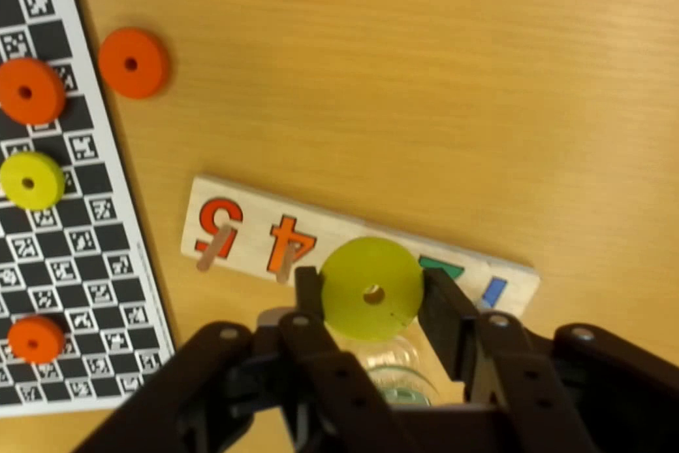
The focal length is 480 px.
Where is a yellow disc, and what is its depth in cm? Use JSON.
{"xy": [352, 263], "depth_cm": 15.7}
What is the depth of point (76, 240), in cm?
31.0
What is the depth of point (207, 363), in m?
0.107
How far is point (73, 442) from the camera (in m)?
0.407
